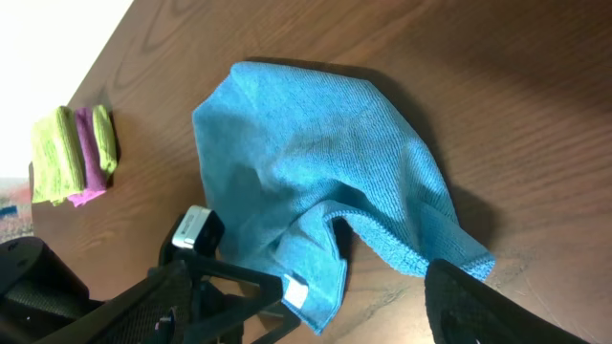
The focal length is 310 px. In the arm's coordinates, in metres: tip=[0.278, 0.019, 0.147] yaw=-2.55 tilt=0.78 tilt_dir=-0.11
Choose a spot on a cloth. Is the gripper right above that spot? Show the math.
Cloth: at (316, 157)
Where the gripper would land: (416, 236)
Error right in the image ~ -0.078 m
Error up in the image ~ 0.051 m
Image right, in the arm's axes = (cos(yaw), sin(yaw)) = (cos(-2.55), sin(-2.55)) = (-0.830, -0.558)
Image up, in the arm's axes = (-sin(yaw), cos(yaw)) = (0.558, -0.830)
Move = error right * image right + error up * image up = -0.078 * (-0.830, -0.558) + 0.051 * (0.558, -0.830) = (0.093, 0.001) m
Target = tip + move = (0.278, 0.019) + (0.093, 0.001) = (0.371, 0.020) m
Length of the move = sqrt(0.093**2 + 0.001**2) = 0.093 m
Lined up (within 0.02 m)? 0.093 >= 0.02, so no
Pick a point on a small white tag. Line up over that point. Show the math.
Small white tag: at (296, 292)
Where the gripper would land: (416, 236)
Error right in the image ~ -0.120 m
Error up in the image ~ -0.069 m
Image right, in the arm's axes = (cos(yaw), sin(yaw)) = (cos(-2.55), sin(-2.55)) = (-0.830, -0.558)
Image up, in the arm's axes = (-sin(yaw), cos(yaw)) = (0.558, -0.830)
Move = error right * image right + error up * image up = -0.120 * (-0.830, -0.558) + (-0.069) * (0.558, -0.830) = (0.061, 0.124) m
Target = tip + move = (0.278, 0.019) + (0.061, 0.124) = (0.339, 0.143) m
Length of the move = sqrt(0.061**2 + 0.124**2) = 0.138 m
Already lined up (within 0.02 m)? 0.138 >= 0.02, so no
